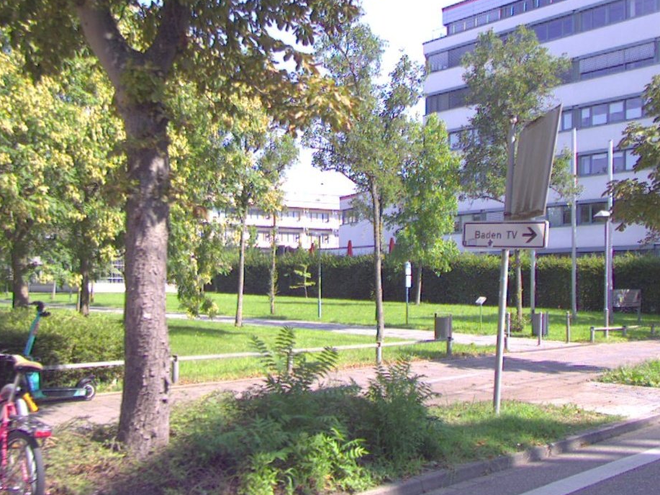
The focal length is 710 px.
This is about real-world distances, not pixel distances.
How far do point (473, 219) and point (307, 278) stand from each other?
4901 cm

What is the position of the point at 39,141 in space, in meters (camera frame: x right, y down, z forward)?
(-4.33, -1.53, 10.40)

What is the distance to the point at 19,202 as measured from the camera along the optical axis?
9815mm

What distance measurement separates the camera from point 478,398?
930 cm

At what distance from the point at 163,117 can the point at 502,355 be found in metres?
11.4

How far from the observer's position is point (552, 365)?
13.7 metres

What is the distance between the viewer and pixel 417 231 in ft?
141

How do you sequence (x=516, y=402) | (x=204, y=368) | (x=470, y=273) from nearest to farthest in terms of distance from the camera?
(x=516, y=402), (x=204, y=368), (x=470, y=273)

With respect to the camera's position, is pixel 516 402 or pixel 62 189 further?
pixel 62 189

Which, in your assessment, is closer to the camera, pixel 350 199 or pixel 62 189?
pixel 62 189

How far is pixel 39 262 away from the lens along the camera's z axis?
1078cm

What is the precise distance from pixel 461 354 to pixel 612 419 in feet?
21.7

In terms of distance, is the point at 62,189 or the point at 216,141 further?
the point at 62,189

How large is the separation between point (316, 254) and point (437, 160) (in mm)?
17703

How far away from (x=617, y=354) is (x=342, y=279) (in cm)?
3934

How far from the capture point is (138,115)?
507 centimetres

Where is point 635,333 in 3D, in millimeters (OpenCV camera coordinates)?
(8900, 2457, 21820)

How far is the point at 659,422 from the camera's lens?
8.82 meters

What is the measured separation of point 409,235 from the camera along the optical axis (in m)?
40.4

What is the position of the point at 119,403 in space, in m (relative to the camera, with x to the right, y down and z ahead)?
(-2.57, 1.83, 8.42)

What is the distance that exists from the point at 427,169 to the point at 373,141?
24666mm

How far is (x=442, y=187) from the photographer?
40.1 m

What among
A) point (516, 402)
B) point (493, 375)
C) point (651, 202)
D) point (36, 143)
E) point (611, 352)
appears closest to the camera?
point (516, 402)
